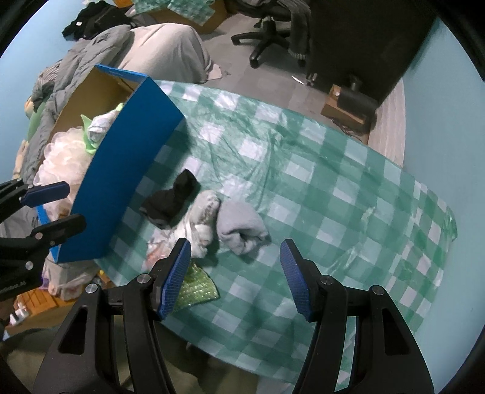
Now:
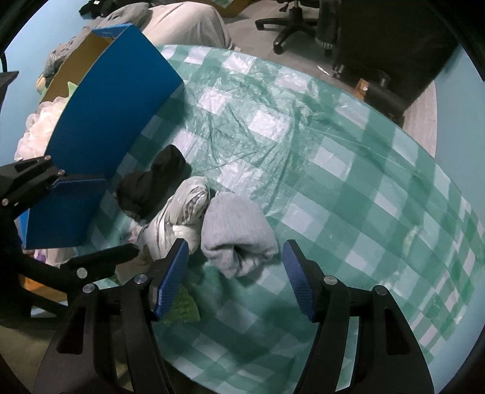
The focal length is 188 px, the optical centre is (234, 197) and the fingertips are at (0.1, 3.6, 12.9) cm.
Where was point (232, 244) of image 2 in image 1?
[238, 229]
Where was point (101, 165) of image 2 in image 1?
[124, 187]
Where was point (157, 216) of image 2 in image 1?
[183, 220]
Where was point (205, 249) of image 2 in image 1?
[222, 235]
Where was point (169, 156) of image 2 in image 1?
[185, 178]
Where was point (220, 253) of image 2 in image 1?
[232, 236]
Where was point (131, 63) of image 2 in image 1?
[147, 107]
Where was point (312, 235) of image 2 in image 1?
[290, 222]
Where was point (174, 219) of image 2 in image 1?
[196, 220]
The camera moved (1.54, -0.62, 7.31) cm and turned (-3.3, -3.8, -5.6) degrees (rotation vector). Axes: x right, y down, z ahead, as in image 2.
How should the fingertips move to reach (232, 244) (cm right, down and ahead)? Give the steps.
Match in image 1: (238, 229)
Lens distortion: small
Without the rotation = (238, 229) rotated by (3.3, 3.8, 5.6) degrees = (248, 219)
Disparity in y = 219 − 244 = -25 px
Pixels from centre = 219 − 197 = 22 px
Depth = (focal length × move down − pixels from centre × move ahead) ÷ disparity = (188 × (-0.62) − 22 × 7.31) ÷ (-25) = (-116.56 − 160.82) ÷ (-25) = -277.38 ÷ (-25) = 11.1 cm
Right of the camera = (x − centre x) × depth ÷ focal length = (232 − 234) × 11.1 ÷ 188 = -0.1 cm
Down from the camera = (y − centre y) × depth ÷ focal length = (244 − 197) × 11.1 ÷ 188 = 2.8 cm
Offset = (right, down, depth) − fingertips = (-0.1, 2.8, 11.1) − (0.1, 3.6, 12.9) = (-0.2, -0.8, -1.8) cm
Between the fingers? maybe
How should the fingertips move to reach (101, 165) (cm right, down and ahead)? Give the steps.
Match in image 1: (124, 187)
Lens distortion: too large to triangulate
Estimated depth ≈ 18.0 cm
Right of the camera ≈ -15.8 cm
Down from the camera ≈ -3.8 cm
Offset = (right, down, depth) − fingertips = (-15.8, -3.8, 18.0) − (0.1, 3.6, 12.9) = (-15.9, -7.4, 5.1) cm
Between the fingers? no
